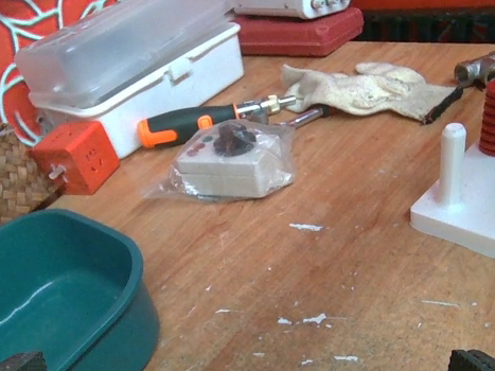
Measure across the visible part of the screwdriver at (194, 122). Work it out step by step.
Real size ~ 18.5 cm
Endpoints: (139, 135), (294, 101)
Apparent size = sqrt((294 - 139)**2 + (135 - 101)**2) = 159 px
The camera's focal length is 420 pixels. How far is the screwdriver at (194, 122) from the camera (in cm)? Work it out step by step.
Depth = focal length * real size / apparent size = 420 * 18.5 / 159 = 48.9 cm
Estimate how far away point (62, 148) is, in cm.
41.6
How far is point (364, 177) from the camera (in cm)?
35.8
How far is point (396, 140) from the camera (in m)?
0.389
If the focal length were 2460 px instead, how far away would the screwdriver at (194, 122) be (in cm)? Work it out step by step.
Depth = focal length * real size / apparent size = 2460 * 18.5 / 159 = 286.2 cm
